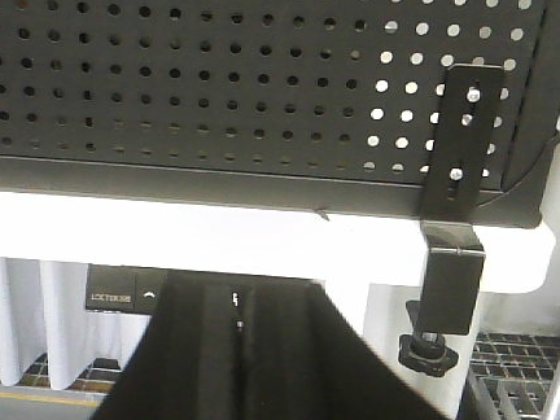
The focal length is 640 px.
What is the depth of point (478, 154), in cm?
35.1
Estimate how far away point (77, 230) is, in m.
0.37
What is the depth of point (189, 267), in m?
0.36
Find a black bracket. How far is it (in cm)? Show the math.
Position in the image: (443, 310)
Edge pixels: (430, 374), (477, 65)
Span in pixels = sqrt((477 - 430)**2 + (374 - 65)**2) = 313 px
True span ~ 18.1 cm
Distance from the camera = focal length * true span / span in pixels = 640 * 18.1 / 313 = 37.0 cm
